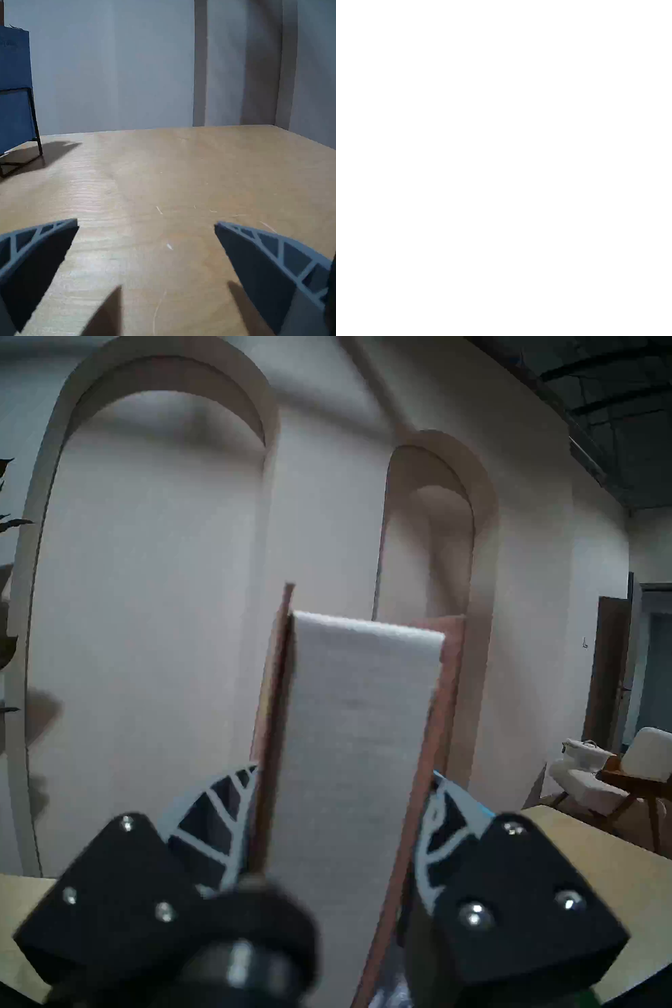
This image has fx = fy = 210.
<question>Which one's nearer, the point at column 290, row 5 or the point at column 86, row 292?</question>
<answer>The point at column 86, row 292.</answer>
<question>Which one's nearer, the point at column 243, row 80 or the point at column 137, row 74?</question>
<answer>The point at column 137, row 74.</answer>
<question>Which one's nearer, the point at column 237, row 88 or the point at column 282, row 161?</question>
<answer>The point at column 282, row 161.</answer>
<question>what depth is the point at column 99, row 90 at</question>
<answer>About 1.44 m.</answer>
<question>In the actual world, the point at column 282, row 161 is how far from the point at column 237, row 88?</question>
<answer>About 1.44 m.</answer>
